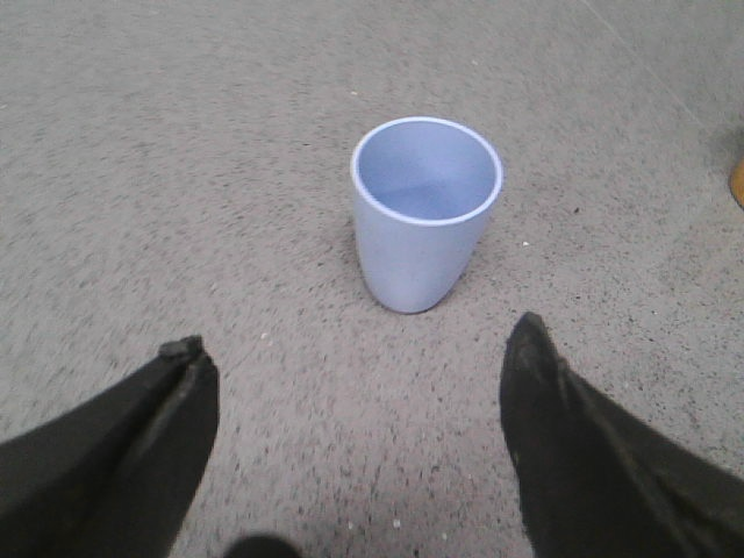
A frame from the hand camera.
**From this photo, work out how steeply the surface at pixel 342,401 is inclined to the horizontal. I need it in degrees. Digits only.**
0

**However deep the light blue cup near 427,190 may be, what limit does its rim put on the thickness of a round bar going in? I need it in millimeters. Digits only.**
73

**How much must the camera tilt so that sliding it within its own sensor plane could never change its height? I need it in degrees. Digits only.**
35

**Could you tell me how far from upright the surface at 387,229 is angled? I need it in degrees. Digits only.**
5

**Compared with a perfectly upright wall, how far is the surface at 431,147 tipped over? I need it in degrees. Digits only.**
4

